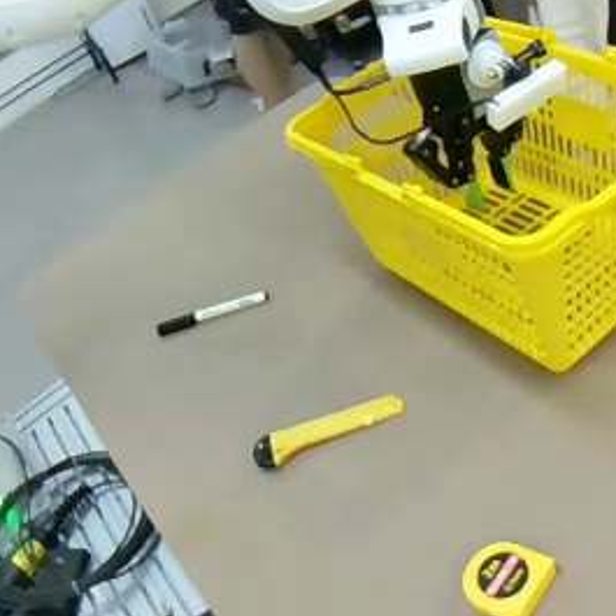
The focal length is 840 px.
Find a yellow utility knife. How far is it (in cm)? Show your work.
Position in the image: (280, 447)
Edge pixels: (254, 458), (395, 398)
Size in pixels = sqrt((395 - 254)^2 + (458 - 398)^2) = 153 px
Real size: about 14.1 cm
Depth = focal length * real size / size in pixels = 840 * 14.1 / 153 = 77.4 cm
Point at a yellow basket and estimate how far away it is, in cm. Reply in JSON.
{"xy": [542, 261], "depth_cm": 60.3}
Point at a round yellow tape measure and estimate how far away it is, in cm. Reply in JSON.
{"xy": [507, 577], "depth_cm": 60.5}
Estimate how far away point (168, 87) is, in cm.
370.9
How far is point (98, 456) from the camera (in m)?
1.03
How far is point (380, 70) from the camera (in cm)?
81.9
